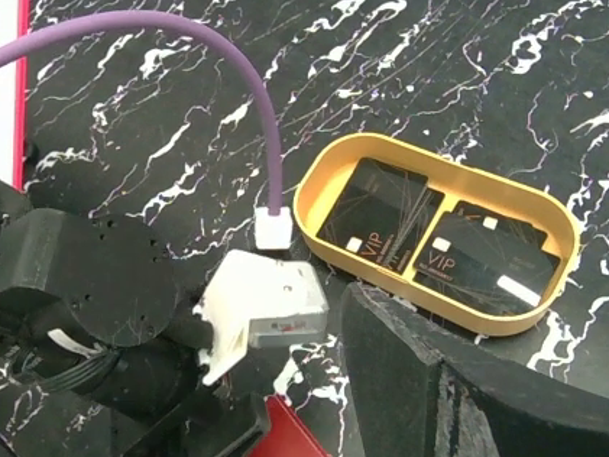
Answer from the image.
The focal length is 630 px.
Q1. Which is nearer in depth, the spot at (x=583, y=138) or the spot at (x=277, y=437)?
A1. the spot at (x=277, y=437)

Q2. How far away from the viewer does the spot at (x=196, y=230) sit?
A2. 0.534m

Q3. For this image, determine the depth of the spot at (x=601, y=321).
A3. 0.457m

